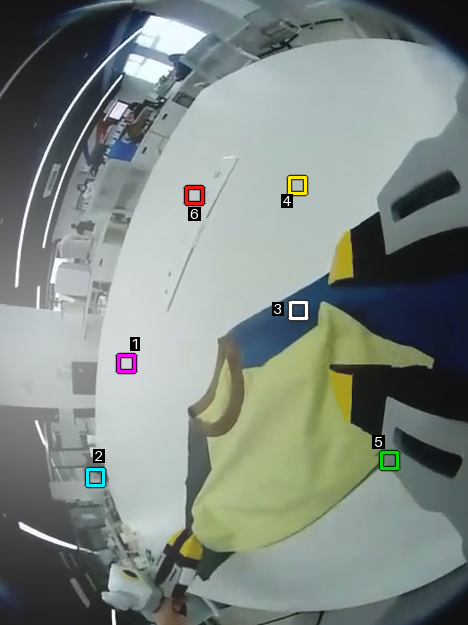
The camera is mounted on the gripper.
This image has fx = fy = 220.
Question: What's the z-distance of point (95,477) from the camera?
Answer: 3672 millimetres.

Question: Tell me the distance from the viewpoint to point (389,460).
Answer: 50 millimetres.

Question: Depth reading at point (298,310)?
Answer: 191 millimetres.

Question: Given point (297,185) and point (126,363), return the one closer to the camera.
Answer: Point (297,185).

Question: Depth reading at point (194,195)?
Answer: 378 millimetres.

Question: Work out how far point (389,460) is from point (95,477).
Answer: 6608 millimetres.

